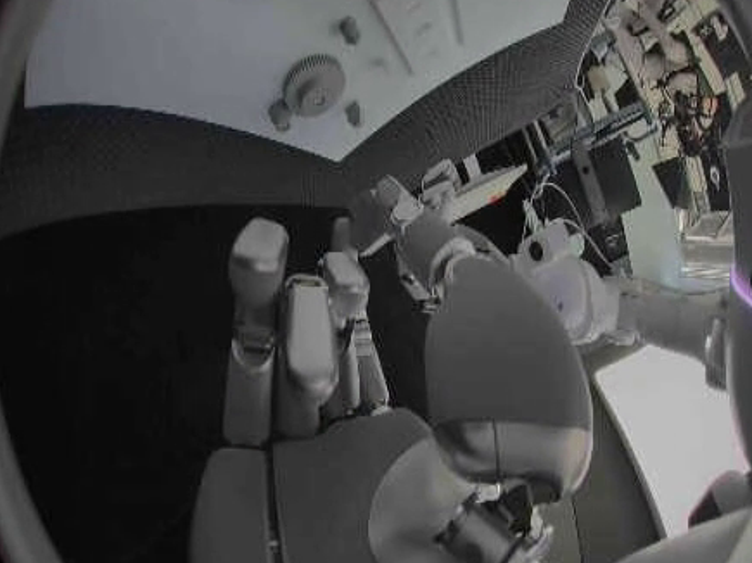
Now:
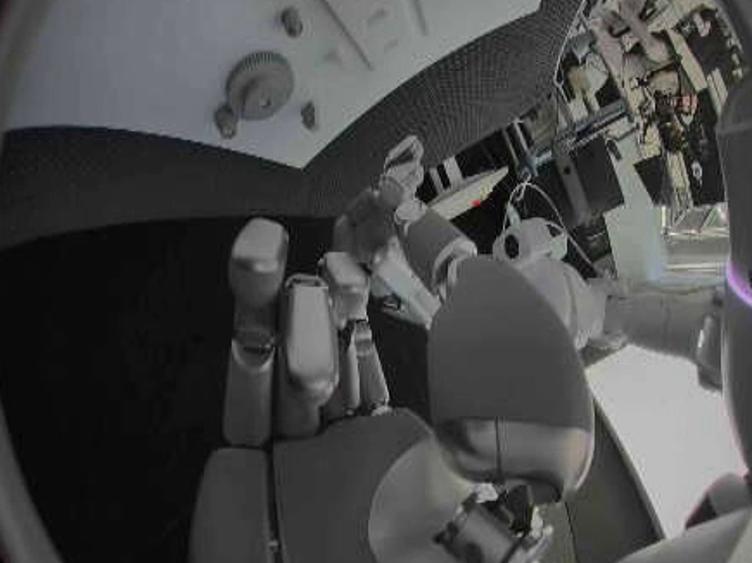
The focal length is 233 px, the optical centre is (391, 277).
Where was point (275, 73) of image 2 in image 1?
[330, 75]
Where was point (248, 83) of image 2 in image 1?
[305, 83]
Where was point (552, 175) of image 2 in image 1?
[570, 173]
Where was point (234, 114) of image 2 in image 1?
[289, 110]
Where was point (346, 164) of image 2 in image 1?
[379, 160]
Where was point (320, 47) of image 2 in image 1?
[371, 54]
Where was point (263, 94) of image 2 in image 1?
[318, 93]
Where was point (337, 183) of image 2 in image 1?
[368, 177]
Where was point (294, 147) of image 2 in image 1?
[339, 142]
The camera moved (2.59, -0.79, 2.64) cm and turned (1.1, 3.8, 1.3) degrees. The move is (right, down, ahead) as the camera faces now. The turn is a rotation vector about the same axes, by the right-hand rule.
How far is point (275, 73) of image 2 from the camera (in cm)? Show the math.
Match in image 1: (330, 75)
Lens distortion: too large to triangulate
Depth by eye ≈ 15.0 cm
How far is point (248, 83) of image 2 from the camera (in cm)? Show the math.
Match in image 1: (305, 83)
Lens distortion: too large to triangulate
Depth by eye ≈ 14.1 cm
